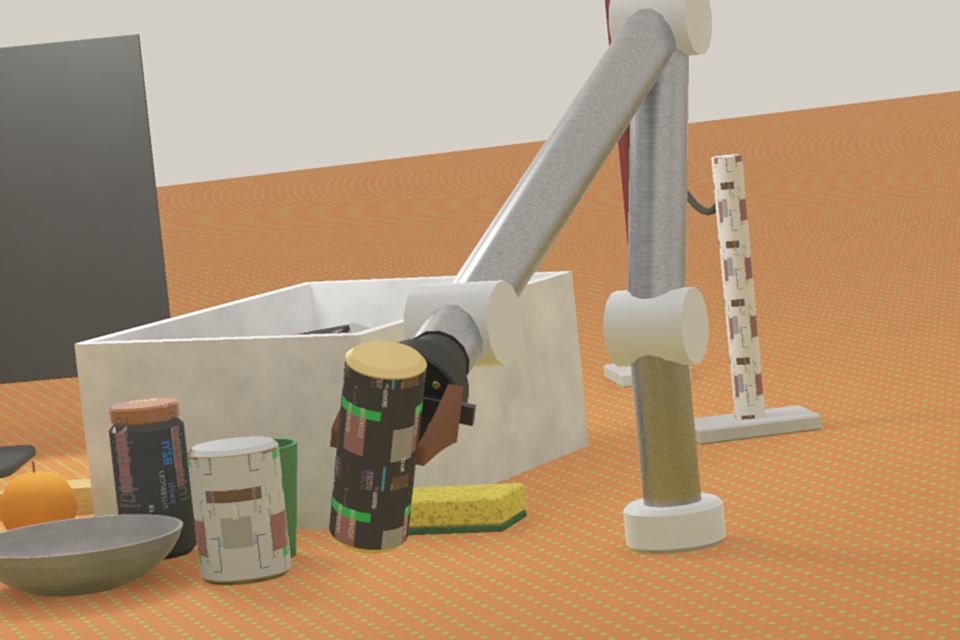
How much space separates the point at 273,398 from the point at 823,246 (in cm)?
205.6

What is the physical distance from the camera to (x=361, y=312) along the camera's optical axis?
3.332m

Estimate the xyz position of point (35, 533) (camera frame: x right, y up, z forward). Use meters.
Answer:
(-0.375, -0.180, 2.836)

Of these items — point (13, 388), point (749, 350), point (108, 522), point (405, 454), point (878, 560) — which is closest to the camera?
point (405, 454)

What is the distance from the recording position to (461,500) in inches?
111.59

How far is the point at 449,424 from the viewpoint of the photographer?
2246 millimetres

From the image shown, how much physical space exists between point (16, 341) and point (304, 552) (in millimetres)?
744

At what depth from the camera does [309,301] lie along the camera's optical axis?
132.05 inches

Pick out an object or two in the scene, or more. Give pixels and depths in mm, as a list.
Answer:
- can (239, 510): 2696 mm
- bowl (85, 567): 2687 mm

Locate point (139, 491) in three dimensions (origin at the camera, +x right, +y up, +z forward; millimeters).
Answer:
(-288, -145, 2842)

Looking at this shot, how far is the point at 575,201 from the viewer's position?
8.273ft

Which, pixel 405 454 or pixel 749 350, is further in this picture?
pixel 749 350

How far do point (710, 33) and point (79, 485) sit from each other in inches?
31.60

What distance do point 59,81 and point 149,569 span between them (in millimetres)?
836

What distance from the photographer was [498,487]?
2.874 metres

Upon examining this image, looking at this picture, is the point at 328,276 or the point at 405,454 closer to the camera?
the point at 405,454

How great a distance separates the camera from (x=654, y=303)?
104.27 inches

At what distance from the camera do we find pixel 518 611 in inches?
98.14
